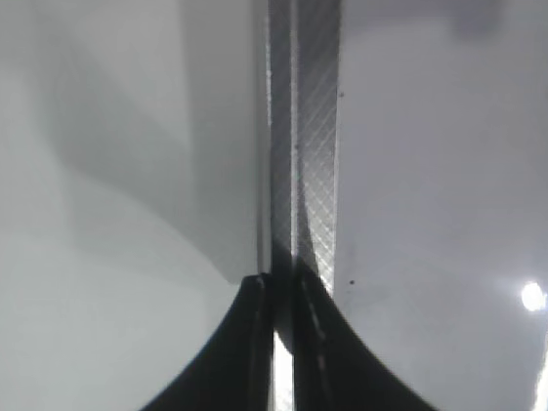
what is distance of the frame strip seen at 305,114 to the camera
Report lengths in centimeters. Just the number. 12.2
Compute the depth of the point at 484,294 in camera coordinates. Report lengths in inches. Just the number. 6.4
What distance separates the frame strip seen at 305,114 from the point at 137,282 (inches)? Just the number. 2.8
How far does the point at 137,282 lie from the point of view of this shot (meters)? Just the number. 0.143
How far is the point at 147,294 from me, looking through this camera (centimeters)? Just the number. 14.5
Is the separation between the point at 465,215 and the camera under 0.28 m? yes
